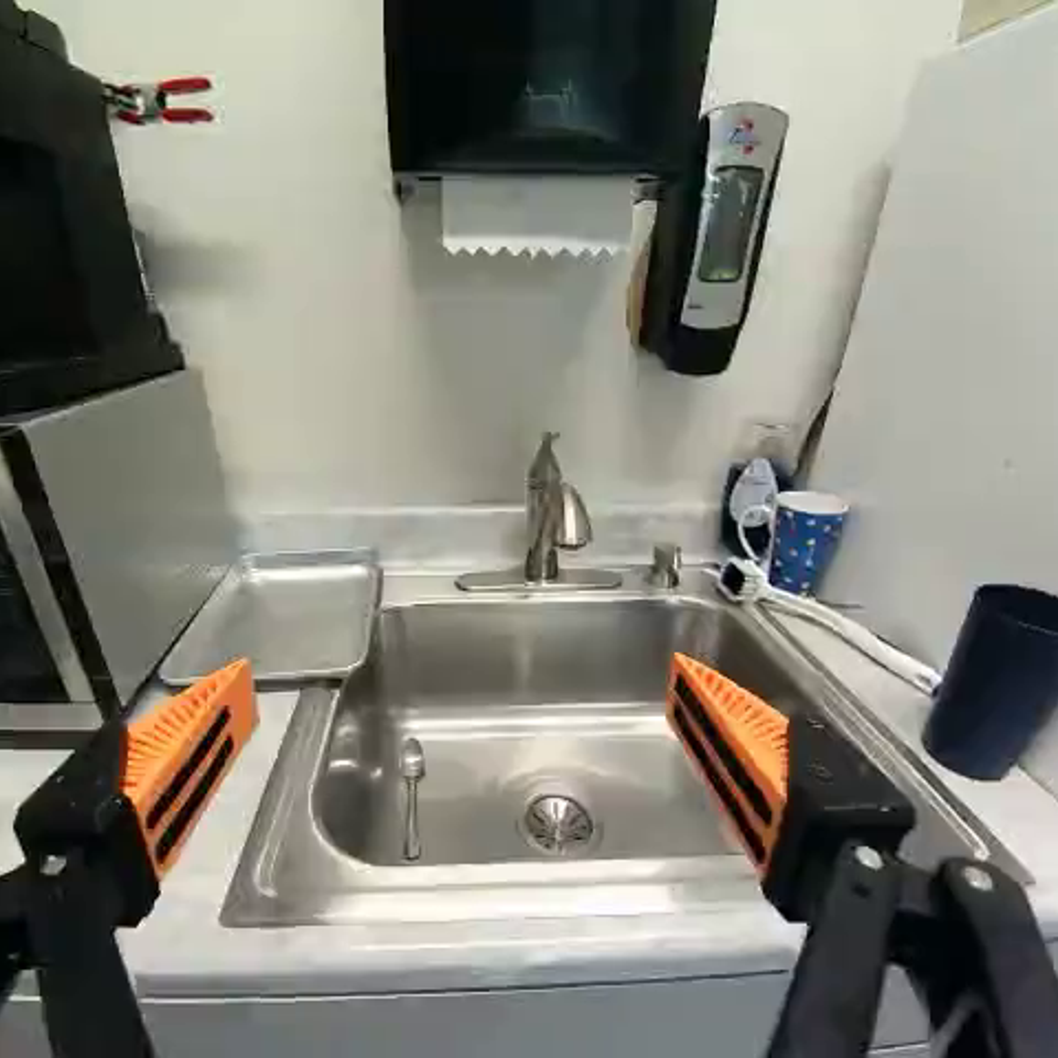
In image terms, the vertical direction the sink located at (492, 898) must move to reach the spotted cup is up.
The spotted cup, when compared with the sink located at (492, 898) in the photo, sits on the right.
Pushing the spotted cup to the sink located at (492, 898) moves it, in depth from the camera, closer
